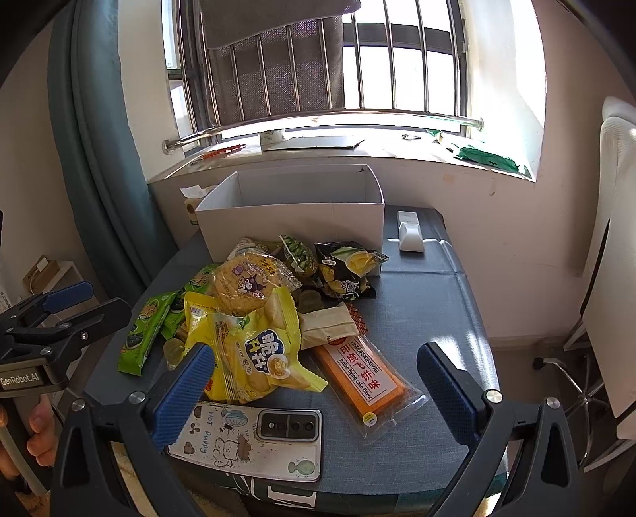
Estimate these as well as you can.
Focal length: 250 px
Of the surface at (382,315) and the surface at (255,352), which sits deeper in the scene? the surface at (382,315)
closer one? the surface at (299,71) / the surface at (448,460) the surface at (448,460)
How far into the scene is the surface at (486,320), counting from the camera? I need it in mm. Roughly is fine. about 747 millimetres
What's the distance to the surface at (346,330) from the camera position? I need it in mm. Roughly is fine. about 265 millimetres
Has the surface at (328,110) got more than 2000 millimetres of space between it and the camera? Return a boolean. false
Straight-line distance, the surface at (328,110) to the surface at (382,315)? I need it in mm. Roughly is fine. about 854 millimetres
